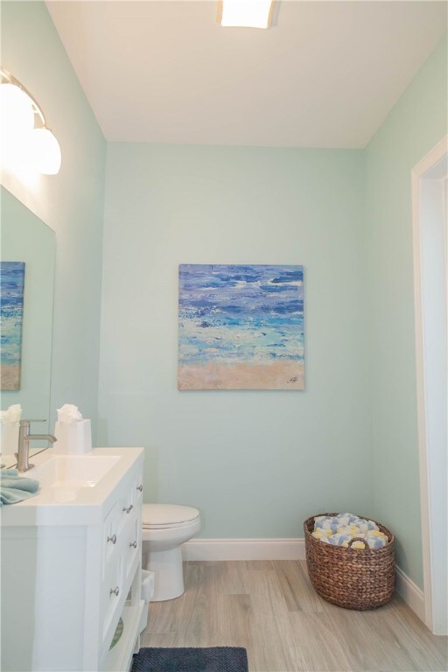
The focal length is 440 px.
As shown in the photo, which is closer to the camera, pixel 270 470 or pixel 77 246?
pixel 77 246

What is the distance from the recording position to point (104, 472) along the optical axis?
1.75 meters

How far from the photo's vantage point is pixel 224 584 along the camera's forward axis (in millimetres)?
2461

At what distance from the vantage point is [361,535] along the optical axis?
2.41 metres

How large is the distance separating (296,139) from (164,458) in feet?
7.41

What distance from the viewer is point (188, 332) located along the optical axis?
2842 millimetres

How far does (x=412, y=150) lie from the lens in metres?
2.28

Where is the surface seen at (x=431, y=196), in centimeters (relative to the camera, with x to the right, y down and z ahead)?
(104, -70, 218)

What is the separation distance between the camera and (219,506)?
281cm

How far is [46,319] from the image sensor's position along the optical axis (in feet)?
6.22

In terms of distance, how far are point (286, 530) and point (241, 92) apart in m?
2.64

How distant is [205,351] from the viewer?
2834mm

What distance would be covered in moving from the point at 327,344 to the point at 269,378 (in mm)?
457

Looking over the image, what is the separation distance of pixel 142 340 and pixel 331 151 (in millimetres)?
1820

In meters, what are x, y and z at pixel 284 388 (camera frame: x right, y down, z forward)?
(0.40, 0.34, 2.85)

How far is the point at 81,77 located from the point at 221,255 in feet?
4.14

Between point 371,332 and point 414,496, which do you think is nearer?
point 414,496

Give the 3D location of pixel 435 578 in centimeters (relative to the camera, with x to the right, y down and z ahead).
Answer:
(98, 112, 202)

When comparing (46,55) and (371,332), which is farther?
(371,332)

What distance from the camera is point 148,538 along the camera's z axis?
2.20 metres

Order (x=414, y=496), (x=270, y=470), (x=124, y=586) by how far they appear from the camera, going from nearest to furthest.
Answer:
(x=124, y=586) < (x=414, y=496) < (x=270, y=470)

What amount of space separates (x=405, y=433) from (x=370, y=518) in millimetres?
787

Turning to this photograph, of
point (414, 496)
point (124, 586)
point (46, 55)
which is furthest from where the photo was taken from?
point (414, 496)
